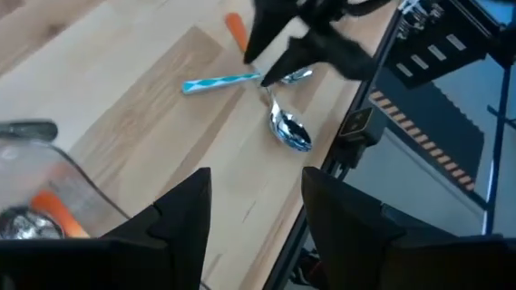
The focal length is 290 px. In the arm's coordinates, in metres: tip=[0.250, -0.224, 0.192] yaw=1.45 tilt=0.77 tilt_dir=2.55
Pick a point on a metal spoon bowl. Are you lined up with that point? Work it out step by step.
Metal spoon bowl: pixel (290, 131)
Going straight down, the gripper lands at: (158, 210)
Offset right in the image ~ 0.148 m
Offset up in the image ~ 0.093 m
Image right, in the arm's axes = (cos(yaw), sin(yaw)) = (cos(1.45), sin(1.45)) = (0.121, 0.993)
Image up, in the arm's axes = (-sin(yaw), cos(yaw)) = (-0.993, 0.121)
Move = offset right * image right + offset up * image up = 0.148 * (0.121, 0.993) + 0.093 * (-0.993, 0.121) = (-0.074, 0.158) m
Goal = tip + move = (0.250, -0.224) + (-0.074, 0.158) = (0.176, -0.066) m
Length of the move = sqrt((-0.074)**2 + 0.158**2) = 0.174 m
Lined up (within 0.02 m)? 0.174 >= 0.02, so no
